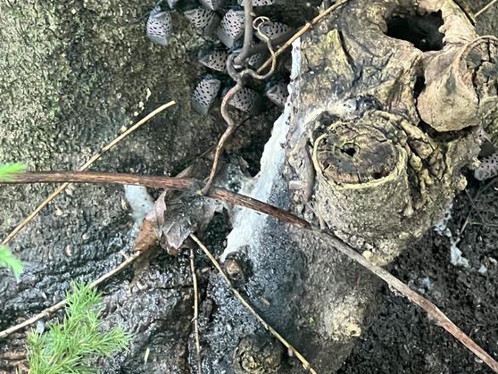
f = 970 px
> Compute the depth of the cut branch stub at [362, 178] in camera coordinates. [metres] Return JSON.
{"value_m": 0.564}
> I need to know: is the thin dead twig at [157, 185] over 0.32 meters from the camera? Return JSON.
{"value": true}
> Based on this photo, what's the distance between the cut branch stub at [362, 178] and the thin dead twig at [157, 185] (metres)? Return JSON.
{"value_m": 0.163}
> Give me the range from the camera to the spot at [36, 95]. [metres] Return JSON.
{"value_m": 0.701}
> Depth of the spot at [193, 56] from the viewer (metres)? Return JSON.
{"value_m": 0.762}
> Find the difference in distance from the camera, the spot at [45, 22] versus the spot at [444, 72]. [metres] Return JSON.
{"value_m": 0.111}
> How much is the distance from the spot at [193, 56] to the spot at [45, 22] (metres)? Return JSON.
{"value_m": 0.126}
